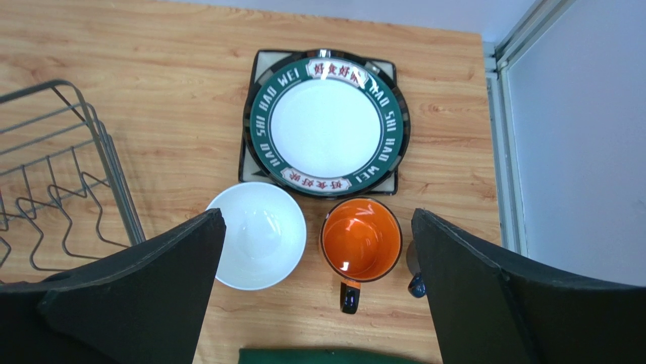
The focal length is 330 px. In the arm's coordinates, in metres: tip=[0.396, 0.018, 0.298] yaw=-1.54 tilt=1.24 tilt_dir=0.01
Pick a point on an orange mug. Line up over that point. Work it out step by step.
Orange mug: at (362, 239)
Where the gripper would land: (303, 271)
Error right in the picture ≈ 0.071 m
Error up in the picture ≈ 0.036 m
Picture right, in the arm's axes = (cos(yaw), sin(yaw)) = (cos(-1.54), sin(-1.54)) = (0.031, -1.000)
Picture up, in the arm's axes = (-sin(yaw), cos(yaw)) = (1.000, 0.031)
Move = error right · picture right + error up · picture up = 0.071 · (0.031, -1.000) + 0.036 · (1.000, 0.031) = (0.038, -0.070) m
Goal = tip + move = (0.396, 0.018) + (0.038, -0.070) = (0.434, -0.052) m
Length of the move = √(0.038² + (-0.070)²) = 0.080 m
Lined up already (within 0.02 m)? 0.080 ≥ 0.02, so no
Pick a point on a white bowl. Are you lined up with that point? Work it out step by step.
White bowl: at (258, 235)
Where the gripper would land: (303, 271)
Error right in the picture ≈ -0.057 m
Error up in the picture ≈ 0.041 m
Picture right, in the arm's axes = (cos(yaw), sin(yaw)) = (cos(-1.54), sin(-1.54)) = (0.031, -1.000)
Picture up, in the arm's axes = (-sin(yaw), cos(yaw)) = (1.000, 0.031)
Move = error right · picture right + error up · picture up = -0.057 · (0.031, -1.000) + 0.041 · (1.000, 0.031) = (0.039, 0.058) m
Goal = tip + move = (0.396, 0.018) + (0.039, 0.058) = (0.435, 0.076) m
Length of the move = √(0.039² + 0.058²) = 0.070 m
Lined up (within 0.02 m)? 0.070 ≥ 0.02, so no
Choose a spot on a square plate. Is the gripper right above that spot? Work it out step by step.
Square plate: at (385, 65)
Where the gripper would land: (303, 271)
Error right in the picture ≈ 0.119 m
Error up in the picture ≈ 0.299 m
Picture right, in the arm's axes = (cos(yaw), sin(yaw)) = (cos(-1.54), sin(-1.54)) = (0.031, -1.000)
Picture up, in the arm's axes = (-sin(yaw), cos(yaw)) = (1.000, 0.031)
Move = error right · picture right + error up · picture up = 0.119 · (0.031, -1.000) + 0.299 · (1.000, 0.031) = (0.303, -0.110) m
Goal = tip + move = (0.396, 0.018) + (0.303, -0.110) = (0.699, -0.092) m
Length of the move = √(0.303² + (-0.110)²) = 0.322 m
Lined up (within 0.02 m)? 0.322 ≥ 0.02, so no
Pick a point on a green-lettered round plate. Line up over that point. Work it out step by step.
Green-lettered round plate: at (326, 122)
Where the gripper would land: (303, 271)
Error right in the picture ≈ 0.028 m
Error up in the picture ≈ 0.196 m
Picture right, in the arm's axes = (cos(yaw), sin(yaw)) = (cos(-1.54), sin(-1.54)) = (0.031, -1.000)
Picture up, in the arm's axes = (-sin(yaw), cos(yaw)) = (1.000, 0.031)
Move = error right · picture right + error up · picture up = 0.028 · (0.031, -1.000) + 0.196 · (1.000, 0.031) = (0.197, -0.022) m
Goal = tip + move = (0.396, 0.018) + (0.197, -0.022) = (0.593, -0.004) m
Length of the move = √(0.197² + (-0.022)²) = 0.198 m
Lined up already (within 0.02 m)? 0.198 ≥ 0.02, so no
